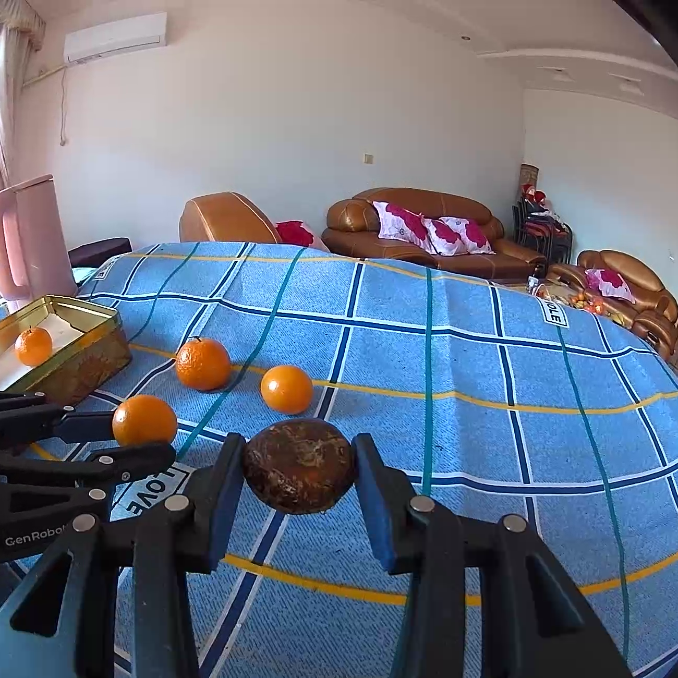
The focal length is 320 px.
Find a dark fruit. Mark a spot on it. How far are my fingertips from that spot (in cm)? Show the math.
Where the fingertips would meet: at (299, 447), depth ≈ 12.9 cm
Dark fruit: at (299, 464), depth ≈ 10.0 cm
Forward = object depth - fingertip depth = 10.0 - 12.9 = -2.9 cm
Right of the fingertips ≈ 0.0 cm
Down from the fingertips ≈ -0.2 cm
Distance = √(forward² + right² + down²) = √((-2.9)² + 0.0² + (-0.2)²) = 2.9 cm
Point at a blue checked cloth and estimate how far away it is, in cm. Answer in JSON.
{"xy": [502, 410], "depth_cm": 21.6}
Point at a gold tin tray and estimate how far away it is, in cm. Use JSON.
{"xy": [85, 363], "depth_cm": 23.7}
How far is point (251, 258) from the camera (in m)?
0.379
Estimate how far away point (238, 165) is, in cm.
212.7
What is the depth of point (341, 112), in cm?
209.9
